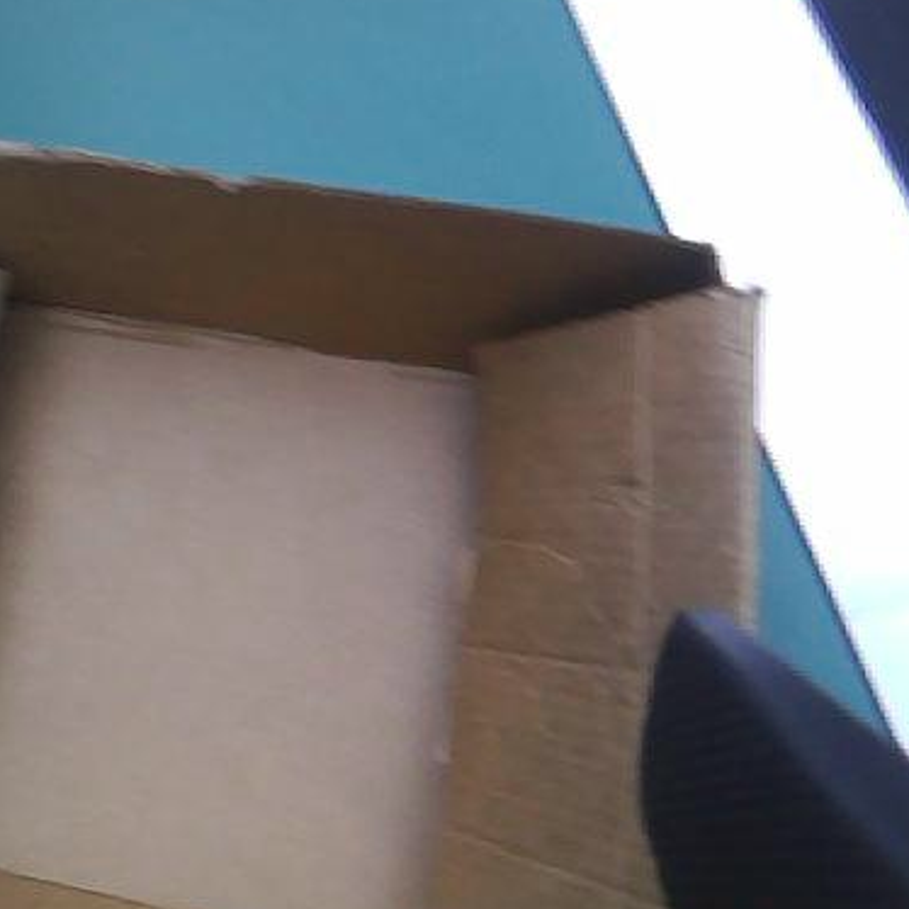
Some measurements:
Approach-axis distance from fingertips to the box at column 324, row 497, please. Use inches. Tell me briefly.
8.9 inches more.
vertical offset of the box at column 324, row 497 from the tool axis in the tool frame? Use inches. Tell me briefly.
The gripper should go 3.6 inches down.
